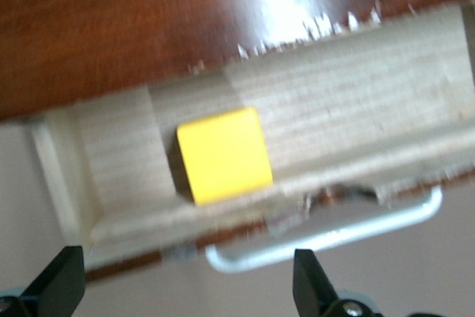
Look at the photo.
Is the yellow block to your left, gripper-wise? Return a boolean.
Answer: false
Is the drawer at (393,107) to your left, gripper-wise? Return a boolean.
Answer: false
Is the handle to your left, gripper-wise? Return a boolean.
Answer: false
